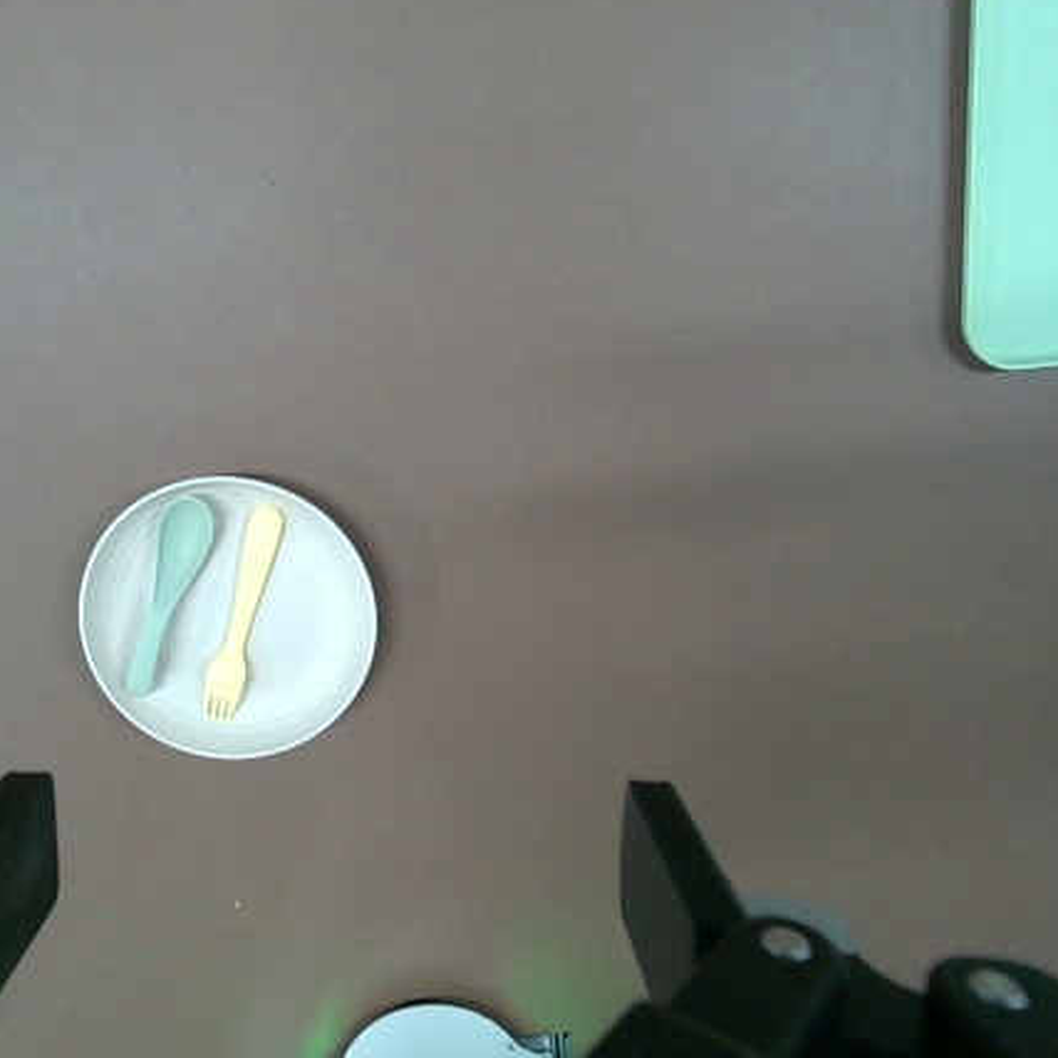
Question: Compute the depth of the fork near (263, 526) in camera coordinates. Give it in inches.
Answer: Around 25.3 in.

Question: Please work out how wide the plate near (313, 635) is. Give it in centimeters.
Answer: I'd put it at 19.9 cm.

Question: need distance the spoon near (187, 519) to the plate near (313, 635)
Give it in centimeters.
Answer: Just about 11.8 cm.

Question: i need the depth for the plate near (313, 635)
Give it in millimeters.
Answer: Approximately 661 mm.

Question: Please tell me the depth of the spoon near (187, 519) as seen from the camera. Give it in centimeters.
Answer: The spoon near (187, 519) sits about 63.6 cm away.

